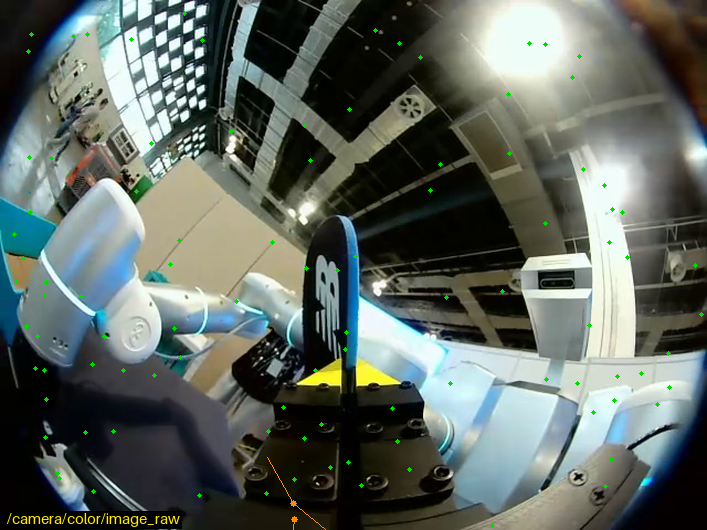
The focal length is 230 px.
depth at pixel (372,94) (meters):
3.8
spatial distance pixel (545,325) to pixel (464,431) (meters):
0.3
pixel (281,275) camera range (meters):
2.1
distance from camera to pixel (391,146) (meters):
4.7
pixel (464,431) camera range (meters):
0.4
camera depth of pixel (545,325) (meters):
0.4
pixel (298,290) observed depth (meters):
2.1
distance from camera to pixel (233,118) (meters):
6.0
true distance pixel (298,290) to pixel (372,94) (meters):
4.3
